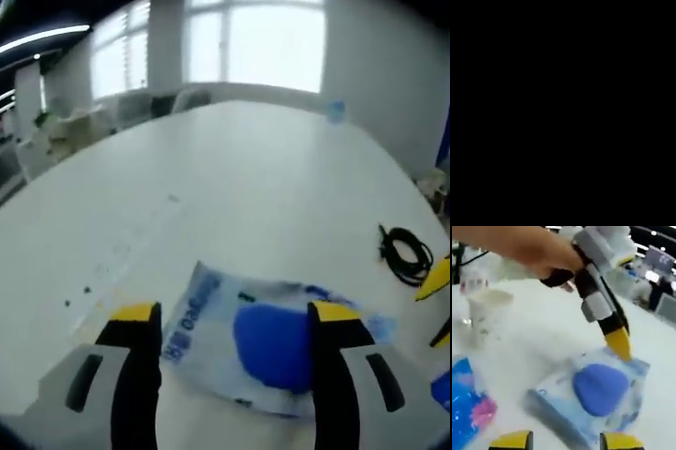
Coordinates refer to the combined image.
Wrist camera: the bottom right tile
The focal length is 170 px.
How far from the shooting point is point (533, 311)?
41.6 cm

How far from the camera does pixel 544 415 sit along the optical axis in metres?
0.17

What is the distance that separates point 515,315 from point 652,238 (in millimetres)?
5838

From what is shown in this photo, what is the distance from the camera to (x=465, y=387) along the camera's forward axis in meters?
0.15

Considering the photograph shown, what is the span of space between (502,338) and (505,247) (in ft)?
0.54

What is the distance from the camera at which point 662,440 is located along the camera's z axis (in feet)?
0.57

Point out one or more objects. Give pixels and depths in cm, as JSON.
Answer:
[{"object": "paper cup", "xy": [486, 309], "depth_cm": 20.8}]

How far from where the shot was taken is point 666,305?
1745mm

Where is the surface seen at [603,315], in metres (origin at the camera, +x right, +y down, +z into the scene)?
(0.050, -0.030, 0.209)

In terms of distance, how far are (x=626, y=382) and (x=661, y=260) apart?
10.614 feet

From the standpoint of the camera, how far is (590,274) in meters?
0.20

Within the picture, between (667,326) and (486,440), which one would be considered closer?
(486,440)

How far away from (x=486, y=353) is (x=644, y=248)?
5.89 metres

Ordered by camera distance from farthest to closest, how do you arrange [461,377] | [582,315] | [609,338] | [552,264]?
[582,315], [609,338], [552,264], [461,377]

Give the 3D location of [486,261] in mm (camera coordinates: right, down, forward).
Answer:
(-890, -924, 1673)

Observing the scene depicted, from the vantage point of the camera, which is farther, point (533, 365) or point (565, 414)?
point (533, 365)

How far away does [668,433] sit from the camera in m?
0.19

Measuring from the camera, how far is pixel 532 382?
212 millimetres
